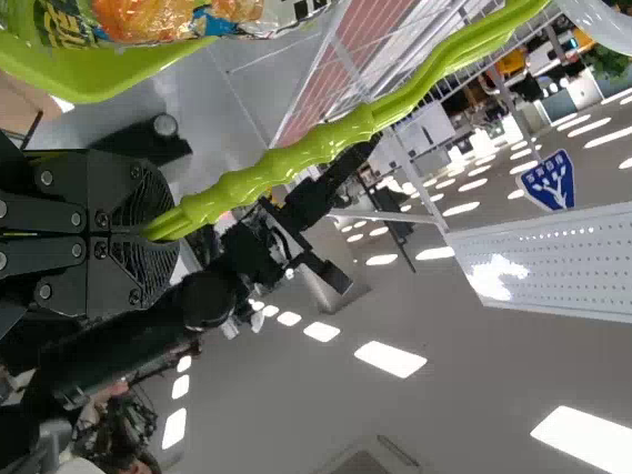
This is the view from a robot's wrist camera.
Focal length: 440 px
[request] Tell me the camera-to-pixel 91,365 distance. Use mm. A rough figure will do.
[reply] 482 millimetres.
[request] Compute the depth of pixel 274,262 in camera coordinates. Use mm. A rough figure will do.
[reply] 510 millimetres.
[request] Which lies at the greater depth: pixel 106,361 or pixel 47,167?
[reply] Pixel 106,361.
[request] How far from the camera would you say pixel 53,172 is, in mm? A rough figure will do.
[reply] 142 millimetres.
